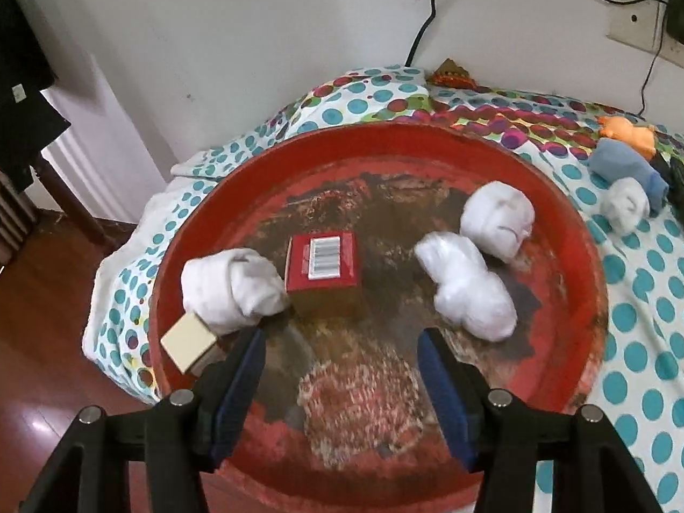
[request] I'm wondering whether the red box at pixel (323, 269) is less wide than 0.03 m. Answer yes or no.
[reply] No
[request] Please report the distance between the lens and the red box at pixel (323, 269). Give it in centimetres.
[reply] Roughly 20.0 cm
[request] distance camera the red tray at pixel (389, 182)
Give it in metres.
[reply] Roughly 0.306 m
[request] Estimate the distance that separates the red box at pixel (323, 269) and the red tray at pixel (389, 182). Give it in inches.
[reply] Roughly 5.5 in
